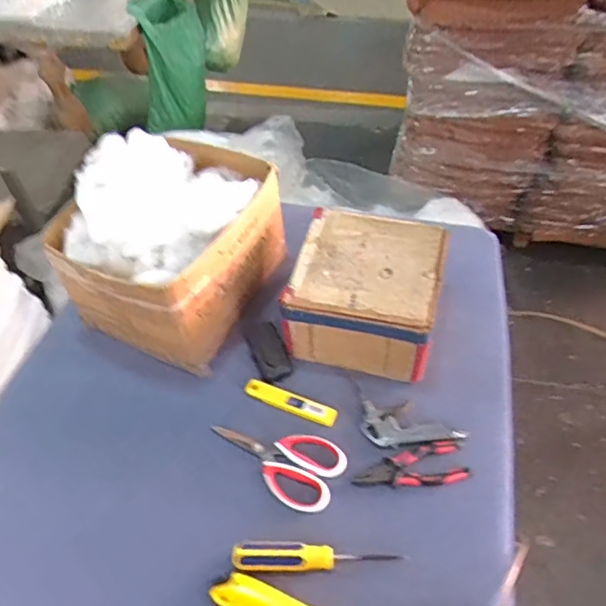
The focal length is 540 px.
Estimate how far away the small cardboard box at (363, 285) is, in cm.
85.0
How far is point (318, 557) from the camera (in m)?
0.632
